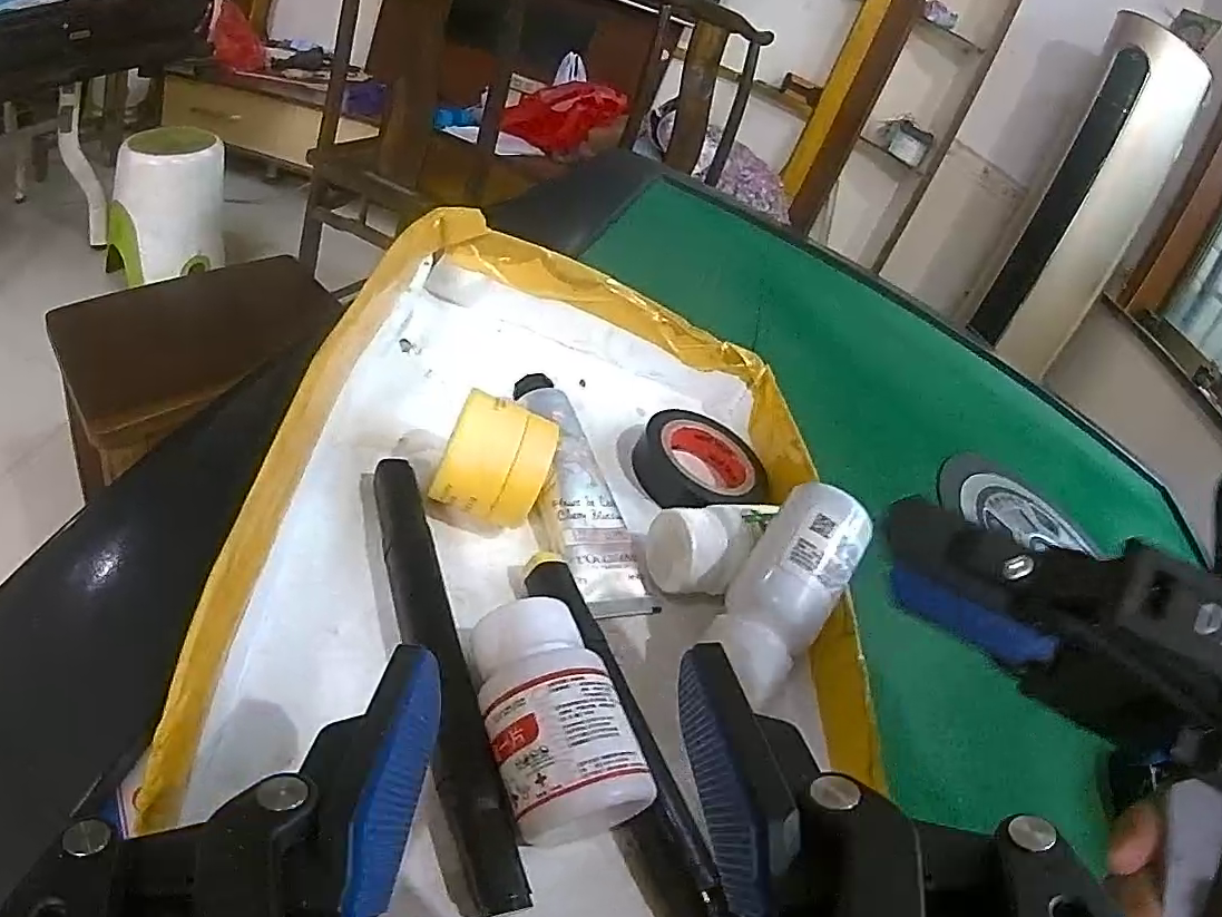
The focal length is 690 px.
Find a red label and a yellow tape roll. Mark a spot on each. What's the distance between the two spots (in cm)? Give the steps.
Red label: at (563, 734), depth ≈ 14.4 cm
Yellow tape roll: at (490, 454), depth ≈ 20.0 cm
Gap in the image plane ≈ 6.7 cm
Depth gap = 20.0 - 14.4 = 5.6 cm
Distance = √(gap in the image plane² + depth gap²) = √(6.7² + 5.6²) = 8.7 cm
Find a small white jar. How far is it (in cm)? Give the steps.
Position in the image: (690, 550)
Edge pixels: (704, 508), (704, 595)
Span in the image = 595 - 508 = 87 px
Physical span ≈ 2.9 cm
Distance = focal length · physical span / span in the image = 690 · 2.9 / 87 = 23.0 cm
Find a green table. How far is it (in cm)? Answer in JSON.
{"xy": [879, 376], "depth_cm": 47.5}
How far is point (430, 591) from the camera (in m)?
0.179
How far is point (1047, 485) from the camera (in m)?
0.464
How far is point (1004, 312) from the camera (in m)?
1.646
